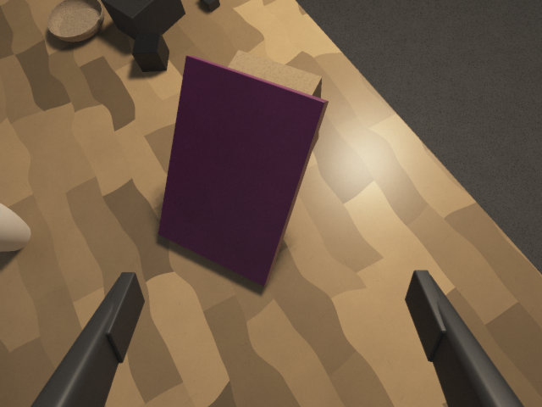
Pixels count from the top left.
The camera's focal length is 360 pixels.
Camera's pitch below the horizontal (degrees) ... 68
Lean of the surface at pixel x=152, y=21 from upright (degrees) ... 0
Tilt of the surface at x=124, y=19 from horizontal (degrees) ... 89
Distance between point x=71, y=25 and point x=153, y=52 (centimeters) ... 18.1
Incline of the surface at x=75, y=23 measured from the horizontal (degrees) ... 0
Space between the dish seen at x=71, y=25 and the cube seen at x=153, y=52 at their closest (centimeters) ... 8.3
